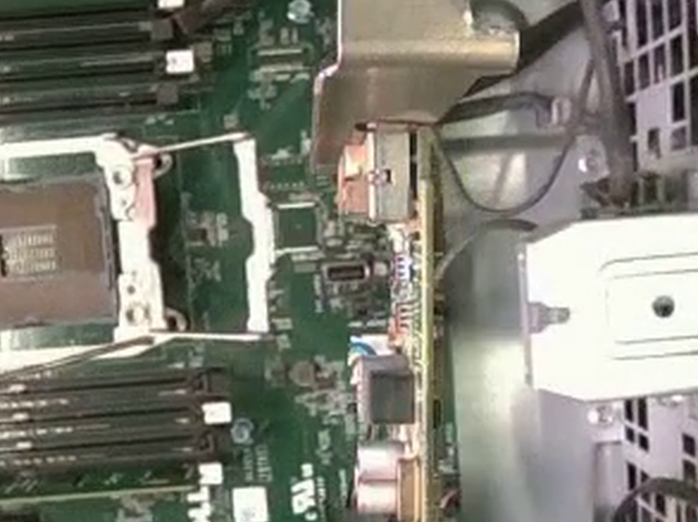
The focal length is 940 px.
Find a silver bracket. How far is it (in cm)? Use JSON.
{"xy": [649, 303], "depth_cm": 25.0}
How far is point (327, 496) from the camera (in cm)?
33.6
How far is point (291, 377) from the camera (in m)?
0.33
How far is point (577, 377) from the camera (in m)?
0.25
